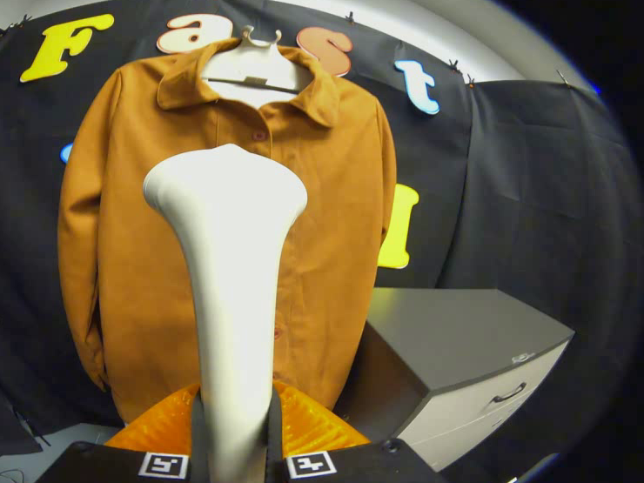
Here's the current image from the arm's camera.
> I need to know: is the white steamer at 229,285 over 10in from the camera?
no
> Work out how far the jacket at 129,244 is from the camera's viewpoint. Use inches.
Looks like 9.9in.
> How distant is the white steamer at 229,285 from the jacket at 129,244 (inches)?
About 8.7in apart.
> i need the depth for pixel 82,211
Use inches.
Depth: 8.8in.
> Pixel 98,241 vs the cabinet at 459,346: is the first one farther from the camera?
no
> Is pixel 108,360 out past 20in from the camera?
no
